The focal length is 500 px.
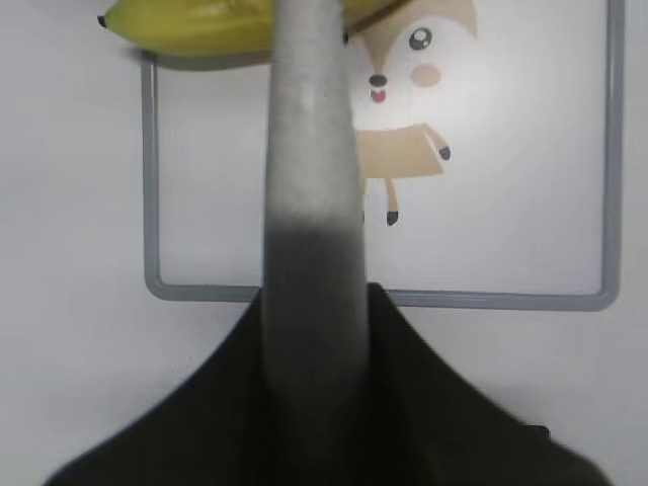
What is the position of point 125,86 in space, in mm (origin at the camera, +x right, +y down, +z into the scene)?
(-100, -68, 248)

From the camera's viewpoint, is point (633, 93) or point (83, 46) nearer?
point (633, 93)

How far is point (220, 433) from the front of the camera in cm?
6.5

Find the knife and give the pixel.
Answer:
(309,152)

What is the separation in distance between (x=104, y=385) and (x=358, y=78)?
20.2 cm

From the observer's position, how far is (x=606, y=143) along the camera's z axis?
22.3 cm

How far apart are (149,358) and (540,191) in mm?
208

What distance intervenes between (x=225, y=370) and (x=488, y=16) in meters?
0.20

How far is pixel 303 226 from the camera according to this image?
3.22 inches

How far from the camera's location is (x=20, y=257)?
26.0cm

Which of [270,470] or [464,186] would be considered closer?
[270,470]

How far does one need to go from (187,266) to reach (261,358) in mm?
169

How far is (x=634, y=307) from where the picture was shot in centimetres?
22.8

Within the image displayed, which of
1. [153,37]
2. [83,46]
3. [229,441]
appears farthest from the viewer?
[83,46]

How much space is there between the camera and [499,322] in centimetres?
23.7

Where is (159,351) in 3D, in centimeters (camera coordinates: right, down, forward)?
(-8.6, 6.6, 25.7)

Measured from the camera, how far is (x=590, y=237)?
225 millimetres

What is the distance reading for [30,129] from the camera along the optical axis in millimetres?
255

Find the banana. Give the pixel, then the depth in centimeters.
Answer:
[192, 30], 20.8 centimeters
